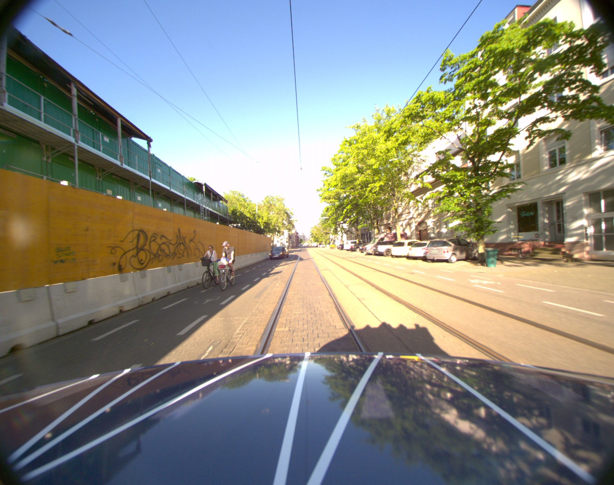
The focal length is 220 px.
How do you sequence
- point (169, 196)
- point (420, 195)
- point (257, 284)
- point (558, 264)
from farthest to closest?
1. point (420, 195)
2. point (169, 196)
3. point (558, 264)
4. point (257, 284)

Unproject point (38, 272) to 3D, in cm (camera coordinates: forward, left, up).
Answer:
(402, 501, -52)

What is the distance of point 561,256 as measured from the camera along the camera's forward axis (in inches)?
457

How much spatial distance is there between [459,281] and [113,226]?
11700 millimetres

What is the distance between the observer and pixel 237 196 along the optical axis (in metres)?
77.0

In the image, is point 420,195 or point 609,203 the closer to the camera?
point 609,203

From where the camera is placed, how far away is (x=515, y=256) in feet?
47.8

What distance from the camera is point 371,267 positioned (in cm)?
1390

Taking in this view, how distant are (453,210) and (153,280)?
564 inches

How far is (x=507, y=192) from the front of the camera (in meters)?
10.8

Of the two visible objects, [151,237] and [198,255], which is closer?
[151,237]

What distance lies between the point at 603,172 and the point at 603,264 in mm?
4430

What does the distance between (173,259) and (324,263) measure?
38.0 feet

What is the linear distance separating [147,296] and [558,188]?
20160 millimetres

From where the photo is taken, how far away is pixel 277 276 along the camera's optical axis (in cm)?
1196

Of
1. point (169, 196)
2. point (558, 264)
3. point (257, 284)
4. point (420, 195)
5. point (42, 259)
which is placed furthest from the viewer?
point (420, 195)

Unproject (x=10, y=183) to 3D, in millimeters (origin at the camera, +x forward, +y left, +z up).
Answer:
(3623, 5012, 1037)

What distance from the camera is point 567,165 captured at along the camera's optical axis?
11518mm

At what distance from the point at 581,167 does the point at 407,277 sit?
10.9 m

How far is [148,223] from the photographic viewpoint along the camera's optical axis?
22.4ft

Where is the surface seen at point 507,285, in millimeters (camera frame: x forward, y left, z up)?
(7805, -7211, -1454)

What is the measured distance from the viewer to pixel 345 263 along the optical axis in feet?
57.7

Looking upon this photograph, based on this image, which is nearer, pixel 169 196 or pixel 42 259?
pixel 42 259
